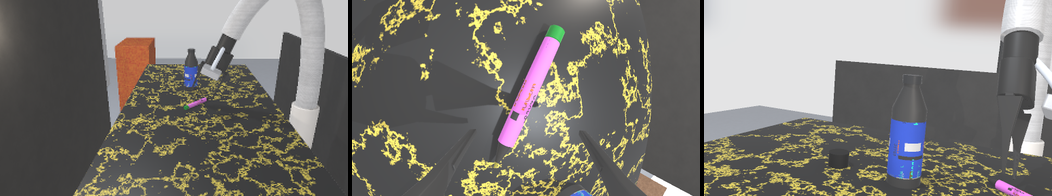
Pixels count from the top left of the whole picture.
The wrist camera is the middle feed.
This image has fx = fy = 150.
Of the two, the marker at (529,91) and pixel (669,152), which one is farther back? pixel (669,152)
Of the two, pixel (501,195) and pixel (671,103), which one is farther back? pixel (671,103)
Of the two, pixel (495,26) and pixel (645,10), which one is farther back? pixel (645,10)
